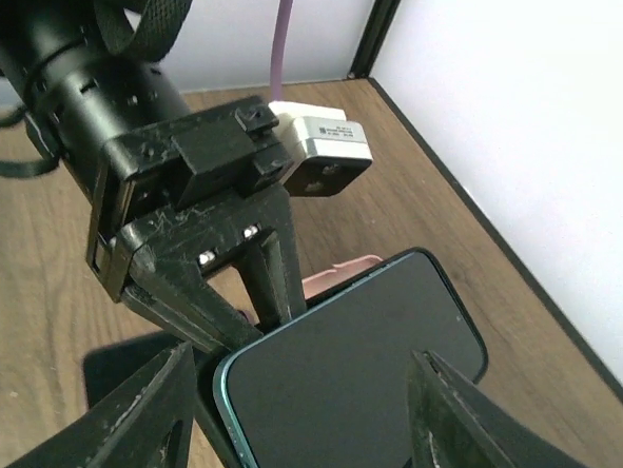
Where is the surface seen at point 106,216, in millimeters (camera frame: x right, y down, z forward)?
(-75, -6, 148)

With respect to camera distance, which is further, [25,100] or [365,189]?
[365,189]

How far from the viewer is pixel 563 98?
1.552ft

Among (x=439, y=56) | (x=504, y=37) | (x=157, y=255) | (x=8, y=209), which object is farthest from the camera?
(x=439, y=56)

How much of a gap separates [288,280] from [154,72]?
106 mm

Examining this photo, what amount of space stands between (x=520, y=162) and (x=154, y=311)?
20.40 inches

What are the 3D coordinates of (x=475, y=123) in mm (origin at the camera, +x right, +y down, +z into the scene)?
(234, -157, 585)

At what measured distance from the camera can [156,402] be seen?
0.069 meters

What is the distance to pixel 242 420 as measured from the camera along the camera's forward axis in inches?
5.20

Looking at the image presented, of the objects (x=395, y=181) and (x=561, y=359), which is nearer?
(x=561, y=359)

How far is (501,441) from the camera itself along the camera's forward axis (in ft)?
0.188

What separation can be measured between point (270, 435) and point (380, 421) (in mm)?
49

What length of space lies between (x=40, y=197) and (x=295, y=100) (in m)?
0.372

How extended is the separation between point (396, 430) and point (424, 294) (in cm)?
7.0

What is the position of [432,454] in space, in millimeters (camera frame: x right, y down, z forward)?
(23, 42, 79)

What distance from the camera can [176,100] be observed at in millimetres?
172

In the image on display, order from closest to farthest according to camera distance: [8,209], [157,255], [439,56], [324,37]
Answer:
[157,255]
[8,209]
[439,56]
[324,37]

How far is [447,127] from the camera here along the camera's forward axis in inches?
24.88

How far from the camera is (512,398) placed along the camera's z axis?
0.428m

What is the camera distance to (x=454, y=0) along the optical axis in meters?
0.566

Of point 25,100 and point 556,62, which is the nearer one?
point 25,100

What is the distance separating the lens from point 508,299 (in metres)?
0.504

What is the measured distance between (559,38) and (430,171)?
222 mm
